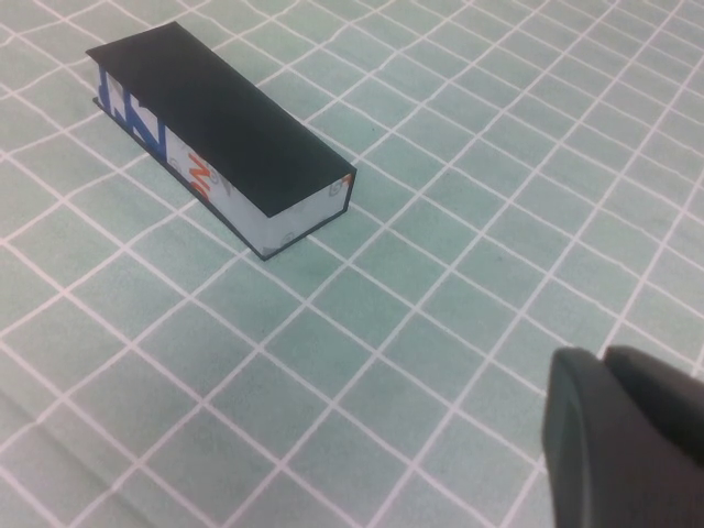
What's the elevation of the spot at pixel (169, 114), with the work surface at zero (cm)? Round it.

3 centimeters

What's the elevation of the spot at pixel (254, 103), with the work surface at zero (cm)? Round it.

4 centimeters

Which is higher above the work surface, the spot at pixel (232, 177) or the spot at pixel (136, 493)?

the spot at pixel (232, 177)

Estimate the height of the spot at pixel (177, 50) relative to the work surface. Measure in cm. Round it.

3 centimeters

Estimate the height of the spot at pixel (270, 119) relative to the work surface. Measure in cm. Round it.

4 centimeters

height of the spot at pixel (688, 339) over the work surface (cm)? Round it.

0 centimeters

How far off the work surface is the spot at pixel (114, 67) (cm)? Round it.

4 centimeters

